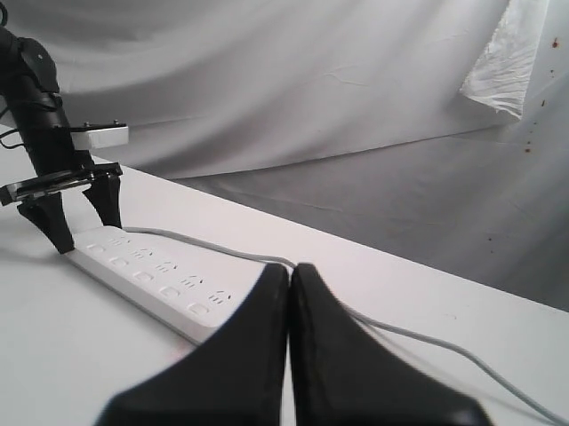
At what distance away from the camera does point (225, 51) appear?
1315 mm

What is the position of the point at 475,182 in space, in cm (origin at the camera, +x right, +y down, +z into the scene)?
(52.7, -3.3, 121.8)

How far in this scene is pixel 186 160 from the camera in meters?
1.455

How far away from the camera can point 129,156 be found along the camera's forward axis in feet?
4.938

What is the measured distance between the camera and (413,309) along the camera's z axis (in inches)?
22.38

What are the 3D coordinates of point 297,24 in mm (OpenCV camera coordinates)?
(37, -478, 1236)

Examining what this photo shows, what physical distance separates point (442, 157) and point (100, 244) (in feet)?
3.177

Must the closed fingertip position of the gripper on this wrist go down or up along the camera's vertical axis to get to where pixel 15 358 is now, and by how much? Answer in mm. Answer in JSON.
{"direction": "down", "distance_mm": 109}

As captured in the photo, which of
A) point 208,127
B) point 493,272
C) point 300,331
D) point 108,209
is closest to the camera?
point 300,331

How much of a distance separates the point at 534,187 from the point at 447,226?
0.244 meters

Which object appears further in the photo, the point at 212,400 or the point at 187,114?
the point at 187,114

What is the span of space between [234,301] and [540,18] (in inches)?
41.35

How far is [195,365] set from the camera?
0.067 meters

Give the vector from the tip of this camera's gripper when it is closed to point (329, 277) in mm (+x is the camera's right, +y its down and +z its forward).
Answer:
(61, 82, 489)

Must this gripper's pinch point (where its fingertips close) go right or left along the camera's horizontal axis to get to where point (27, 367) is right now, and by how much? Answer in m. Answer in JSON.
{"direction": "left", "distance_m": 0.220}

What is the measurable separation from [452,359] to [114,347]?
1.150 ft

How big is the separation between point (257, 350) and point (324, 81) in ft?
4.065

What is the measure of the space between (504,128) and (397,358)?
125.0 cm

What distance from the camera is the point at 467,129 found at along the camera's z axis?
1.189m

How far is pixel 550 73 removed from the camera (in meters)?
1.112

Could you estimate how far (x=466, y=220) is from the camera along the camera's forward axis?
49.06 inches

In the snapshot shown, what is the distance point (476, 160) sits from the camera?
1204 mm

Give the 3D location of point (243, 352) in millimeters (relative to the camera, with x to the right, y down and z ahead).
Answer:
(-7, 26, 72)

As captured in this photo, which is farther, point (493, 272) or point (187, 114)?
point (187, 114)

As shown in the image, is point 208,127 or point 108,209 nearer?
point 108,209

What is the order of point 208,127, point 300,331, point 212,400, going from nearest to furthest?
point 212,400
point 300,331
point 208,127

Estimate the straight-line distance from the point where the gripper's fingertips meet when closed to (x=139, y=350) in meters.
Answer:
0.346
